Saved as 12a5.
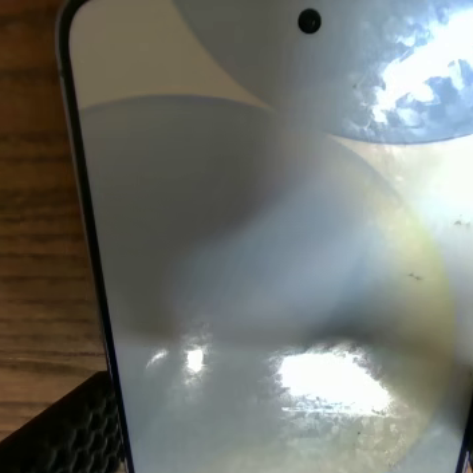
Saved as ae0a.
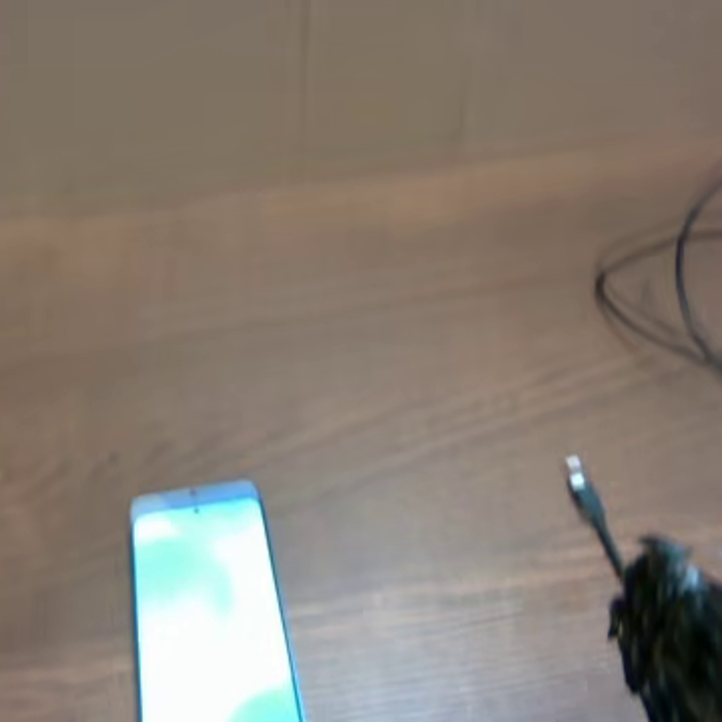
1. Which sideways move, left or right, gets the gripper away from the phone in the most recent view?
right
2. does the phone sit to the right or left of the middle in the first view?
right
